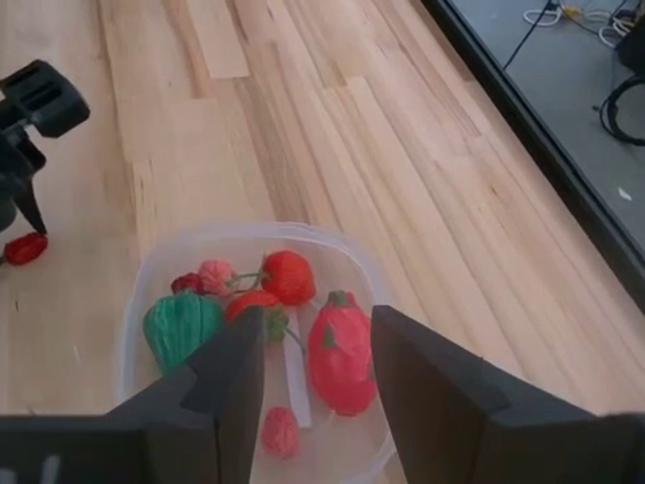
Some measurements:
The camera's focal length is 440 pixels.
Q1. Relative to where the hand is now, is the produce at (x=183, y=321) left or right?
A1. Left

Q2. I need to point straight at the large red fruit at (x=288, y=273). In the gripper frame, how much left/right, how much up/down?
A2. Left by 0.8 centimeters, down by 6.8 centimeters

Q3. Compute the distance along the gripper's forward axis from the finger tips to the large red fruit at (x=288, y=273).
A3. 17.7 centimeters

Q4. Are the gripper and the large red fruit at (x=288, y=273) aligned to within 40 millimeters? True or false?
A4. False

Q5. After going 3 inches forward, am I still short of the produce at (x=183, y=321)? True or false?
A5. True

